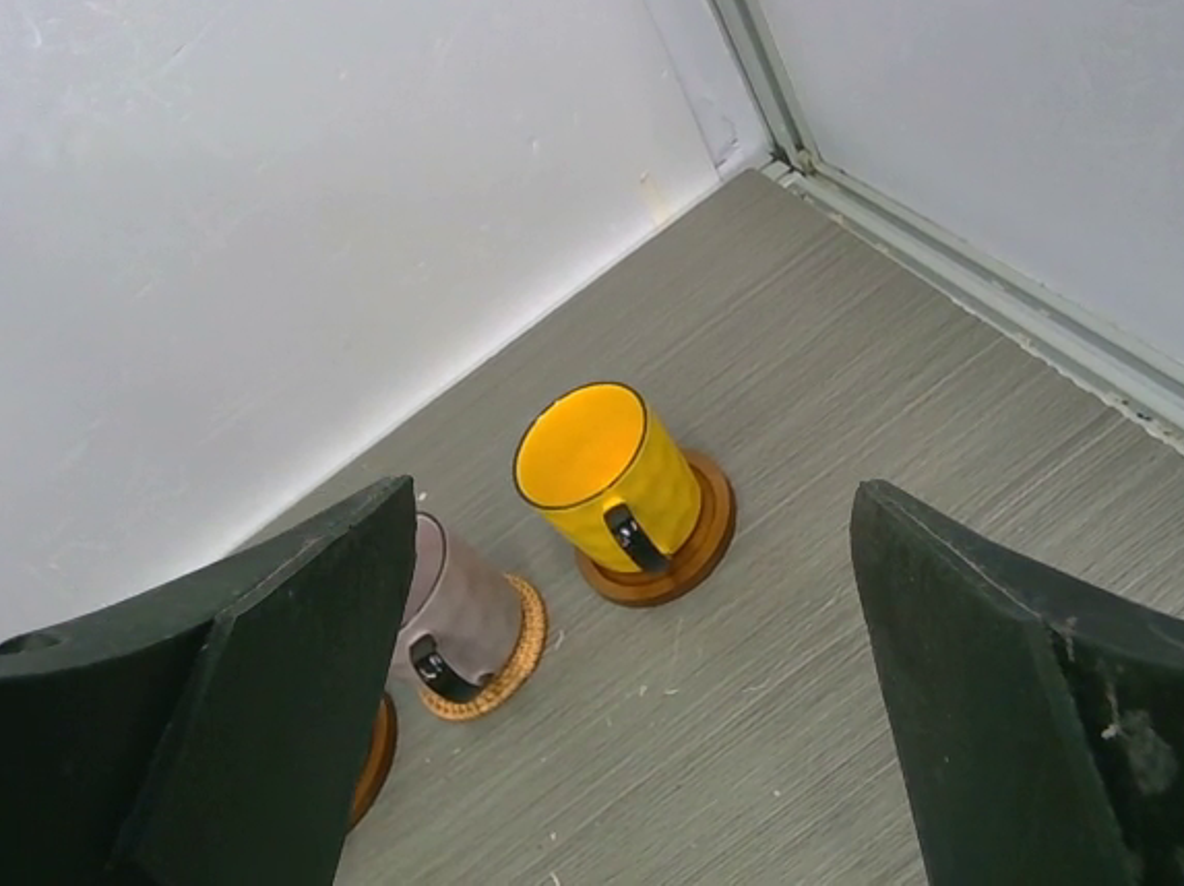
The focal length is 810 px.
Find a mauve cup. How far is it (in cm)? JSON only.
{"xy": [461, 618], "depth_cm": 45.3}
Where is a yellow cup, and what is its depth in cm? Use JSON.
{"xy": [627, 494], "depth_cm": 43.1}
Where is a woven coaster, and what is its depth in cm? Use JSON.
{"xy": [521, 663], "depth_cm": 49.2}
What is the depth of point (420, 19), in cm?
59.9
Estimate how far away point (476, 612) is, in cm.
46.3
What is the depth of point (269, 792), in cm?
9.2
